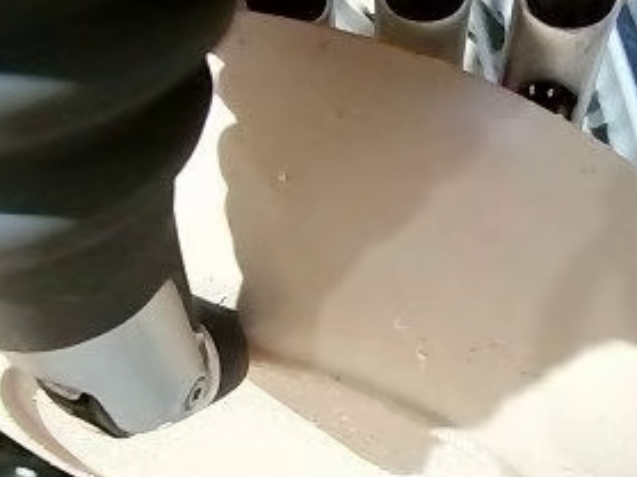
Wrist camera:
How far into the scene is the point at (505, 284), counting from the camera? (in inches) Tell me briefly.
Somewhere near 4.1 in.
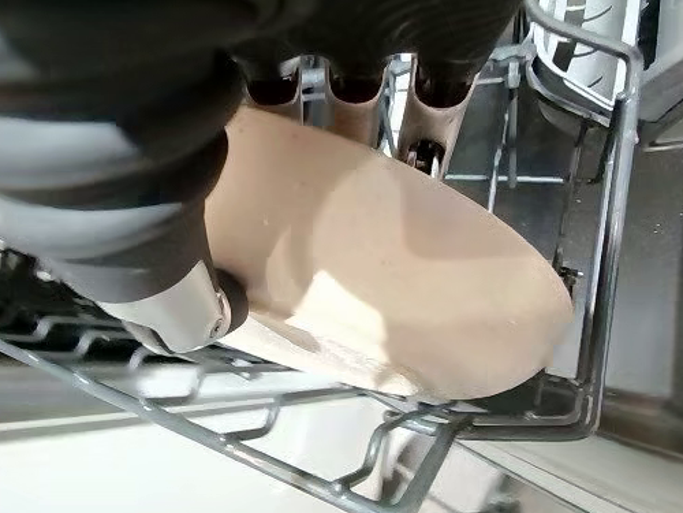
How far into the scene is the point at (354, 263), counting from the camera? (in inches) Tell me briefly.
Somewhere near 4.1 in.
